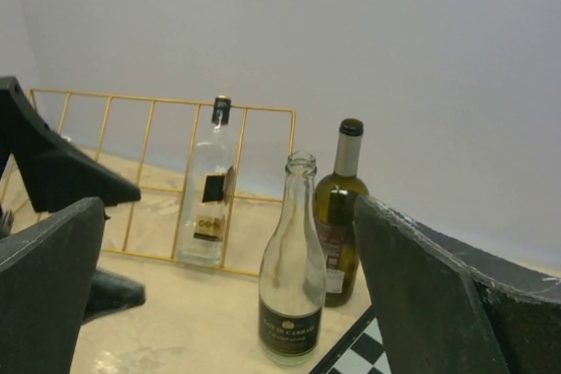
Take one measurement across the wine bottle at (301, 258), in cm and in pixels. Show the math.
Actual span ≈ 7.1 cm
Edge pixels: (262, 257), (325, 259)
Span in pixels = √((325 − 262)² + (259 − 257)²) = 63 px
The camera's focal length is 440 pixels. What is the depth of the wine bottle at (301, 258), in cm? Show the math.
Depth = focal length × actual span ÷ span in pixels = 440 × 7.1 ÷ 63 = 49.6 cm
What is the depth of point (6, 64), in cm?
96.8
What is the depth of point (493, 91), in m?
0.651
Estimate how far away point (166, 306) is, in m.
0.652
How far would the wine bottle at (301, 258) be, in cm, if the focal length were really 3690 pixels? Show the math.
Depth = focal length × actual span ÷ span in pixels = 3690 × 7.1 ÷ 63 = 415.9 cm
